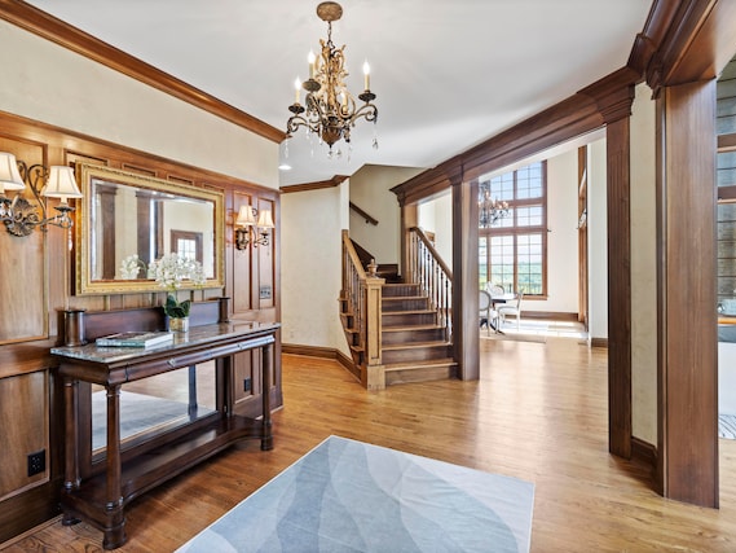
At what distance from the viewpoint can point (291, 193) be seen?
594 centimetres

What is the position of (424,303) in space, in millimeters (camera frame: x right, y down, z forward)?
(857, 414, 5834)

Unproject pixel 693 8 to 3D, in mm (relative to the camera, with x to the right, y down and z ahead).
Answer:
(1434, -1183, 1741)

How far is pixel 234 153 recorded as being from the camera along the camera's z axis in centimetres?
332

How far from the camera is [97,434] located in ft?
7.29

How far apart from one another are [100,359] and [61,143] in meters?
1.27

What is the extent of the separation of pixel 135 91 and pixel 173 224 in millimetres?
916

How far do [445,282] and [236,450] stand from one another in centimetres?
360

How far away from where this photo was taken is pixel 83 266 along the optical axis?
7.01 feet

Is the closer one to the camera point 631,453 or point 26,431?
point 26,431

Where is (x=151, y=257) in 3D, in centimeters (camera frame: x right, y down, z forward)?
(-152, -14, 258)

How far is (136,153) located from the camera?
8.11ft

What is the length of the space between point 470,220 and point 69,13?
4047 millimetres

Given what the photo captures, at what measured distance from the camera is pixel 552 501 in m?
2.26

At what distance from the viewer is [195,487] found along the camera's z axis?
232cm

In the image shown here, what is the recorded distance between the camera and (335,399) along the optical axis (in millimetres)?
3984

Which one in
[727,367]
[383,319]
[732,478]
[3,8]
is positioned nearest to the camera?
[3,8]

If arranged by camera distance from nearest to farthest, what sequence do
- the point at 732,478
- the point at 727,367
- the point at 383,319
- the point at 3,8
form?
the point at 3,8 < the point at 732,478 < the point at 727,367 < the point at 383,319

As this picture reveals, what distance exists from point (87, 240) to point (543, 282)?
34.2 feet

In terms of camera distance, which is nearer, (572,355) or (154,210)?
(154,210)

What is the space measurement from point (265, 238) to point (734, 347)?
4.31m

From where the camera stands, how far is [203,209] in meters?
2.99

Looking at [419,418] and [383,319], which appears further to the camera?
[383,319]
